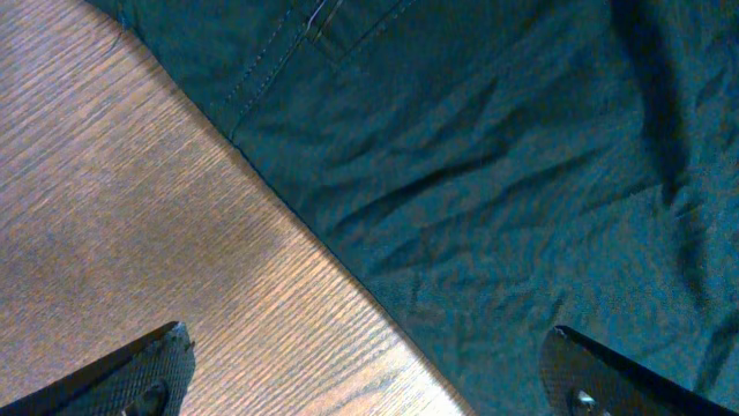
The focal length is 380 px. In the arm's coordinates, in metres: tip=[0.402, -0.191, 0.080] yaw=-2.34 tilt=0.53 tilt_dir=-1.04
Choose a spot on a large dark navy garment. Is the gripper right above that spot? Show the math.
Large dark navy garment: at (491, 139)
Spot straight below the gripper: (337, 292)
Error right in the image ≈ 0.084 m
Error up in the image ≈ 0.081 m
Image right, in the arm's axes = (cos(yaw), sin(yaw)) = (cos(-2.34), sin(-2.34)) = (-0.696, -0.718)
Image up, in the arm's axes = (-sin(yaw), cos(yaw)) = (0.718, -0.696)
Move = error right · image right + error up · image up = 0.084 · (-0.696, -0.718) + 0.081 · (0.718, -0.696) = (0.000, -0.117) m
Goal = tip + move = (0.402, -0.191) + (0.000, -0.117) = (0.402, -0.308) m
Length of the move = √(0.000² + (-0.117)²) = 0.117 m
Lined up (within 0.02 m)? 0.117 ≥ 0.02, so no
